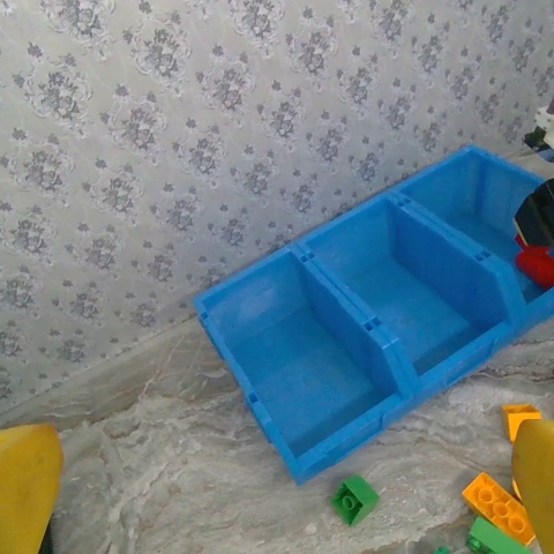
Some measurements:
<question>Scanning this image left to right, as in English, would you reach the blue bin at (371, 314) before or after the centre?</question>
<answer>after</answer>
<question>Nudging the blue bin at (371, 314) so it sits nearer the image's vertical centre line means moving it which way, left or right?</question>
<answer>left</answer>
